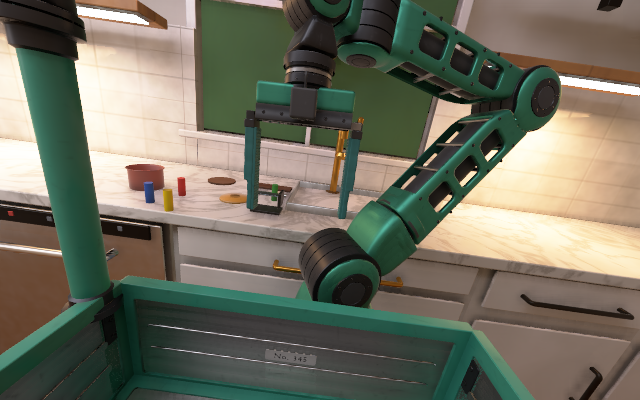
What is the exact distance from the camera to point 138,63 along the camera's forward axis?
1134mm

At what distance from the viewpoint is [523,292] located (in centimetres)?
73.1

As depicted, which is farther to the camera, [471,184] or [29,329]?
[29,329]

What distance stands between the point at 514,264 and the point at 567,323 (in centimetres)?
37.8

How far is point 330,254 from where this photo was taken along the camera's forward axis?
1.187 feet

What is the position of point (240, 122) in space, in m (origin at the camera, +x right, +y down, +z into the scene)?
(-0.435, -0.424, 1.234)

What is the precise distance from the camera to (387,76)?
1139mm

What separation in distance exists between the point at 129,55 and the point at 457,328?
1656mm

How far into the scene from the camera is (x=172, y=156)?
127.0cm

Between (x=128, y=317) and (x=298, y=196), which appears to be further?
(x=298, y=196)

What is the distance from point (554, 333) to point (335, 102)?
1093 mm

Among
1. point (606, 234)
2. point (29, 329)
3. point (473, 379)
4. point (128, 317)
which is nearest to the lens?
point (473, 379)

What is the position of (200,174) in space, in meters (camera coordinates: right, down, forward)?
(-0.592, -0.126, 1.117)

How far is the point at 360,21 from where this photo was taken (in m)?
0.296

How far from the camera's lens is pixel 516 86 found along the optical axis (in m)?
0.376

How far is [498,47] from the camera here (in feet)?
3.956

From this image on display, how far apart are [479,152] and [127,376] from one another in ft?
2.057

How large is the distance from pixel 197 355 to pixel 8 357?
0.561 feet

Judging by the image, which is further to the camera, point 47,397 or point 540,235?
point 540,235

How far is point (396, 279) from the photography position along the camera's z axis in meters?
0.729

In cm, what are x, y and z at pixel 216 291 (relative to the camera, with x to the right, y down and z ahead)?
(-13.0, 11.5, 28.3)

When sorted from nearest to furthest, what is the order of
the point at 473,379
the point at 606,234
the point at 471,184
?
1. the point at 473,379
2. the point at 471,184
3. the point at 606,234

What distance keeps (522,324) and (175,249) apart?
1229 millimetres
